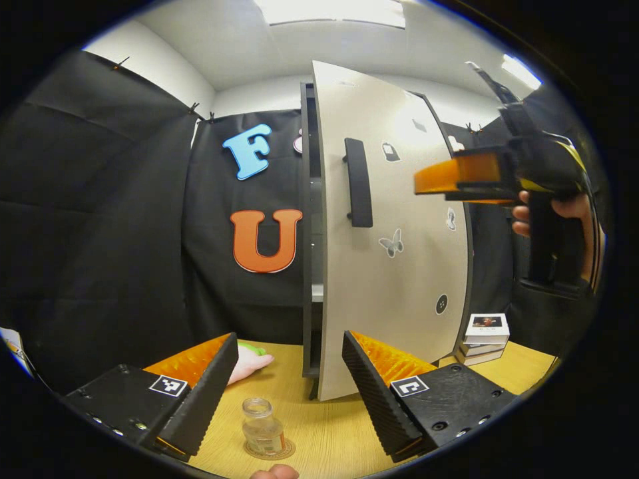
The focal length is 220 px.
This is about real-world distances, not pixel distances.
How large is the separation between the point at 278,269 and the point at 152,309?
555 millimetres

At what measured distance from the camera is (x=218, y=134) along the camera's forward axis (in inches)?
35.21

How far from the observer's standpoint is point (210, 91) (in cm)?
133.0

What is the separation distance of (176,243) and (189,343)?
52.7cm

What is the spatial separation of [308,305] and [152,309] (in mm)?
696

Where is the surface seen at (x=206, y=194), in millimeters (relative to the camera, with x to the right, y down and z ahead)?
(-501, -231, 835)

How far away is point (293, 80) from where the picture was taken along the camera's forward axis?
136.7 cm

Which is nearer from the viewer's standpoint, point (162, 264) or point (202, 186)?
point (162, 264)

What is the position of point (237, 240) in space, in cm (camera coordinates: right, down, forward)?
(-32.9, 0.5, 81.0)

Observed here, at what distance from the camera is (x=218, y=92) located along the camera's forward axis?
4.567ft

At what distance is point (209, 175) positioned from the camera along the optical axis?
33.56 inches

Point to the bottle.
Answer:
(263,429)

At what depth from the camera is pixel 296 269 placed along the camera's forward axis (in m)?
0.790

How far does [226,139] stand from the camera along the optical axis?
0.890 m

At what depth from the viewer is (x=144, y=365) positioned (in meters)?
0.492

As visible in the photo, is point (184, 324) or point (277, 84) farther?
point (277, 84)

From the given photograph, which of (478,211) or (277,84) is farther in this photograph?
(277,84)

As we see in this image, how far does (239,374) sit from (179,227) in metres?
0.710
